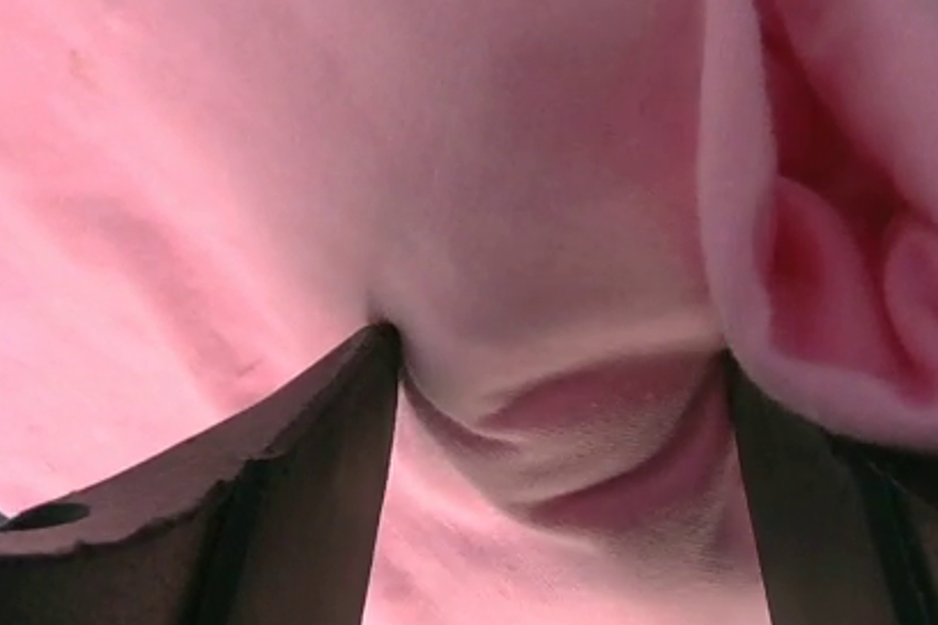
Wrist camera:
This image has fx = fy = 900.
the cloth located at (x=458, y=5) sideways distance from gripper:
Left by 1.3 cm
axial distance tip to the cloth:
1.9 cm
